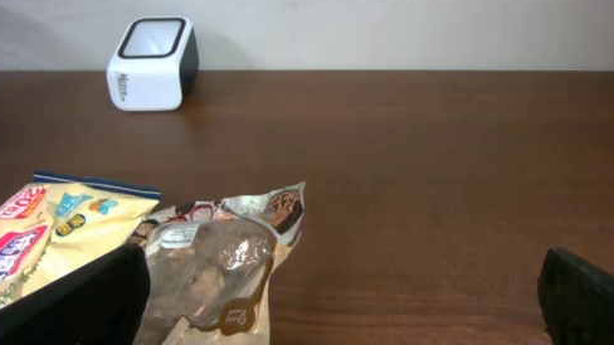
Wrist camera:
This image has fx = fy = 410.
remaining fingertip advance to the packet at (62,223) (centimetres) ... 16.3
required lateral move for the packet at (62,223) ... left
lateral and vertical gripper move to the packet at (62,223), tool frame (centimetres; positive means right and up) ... -20.5, -12.2
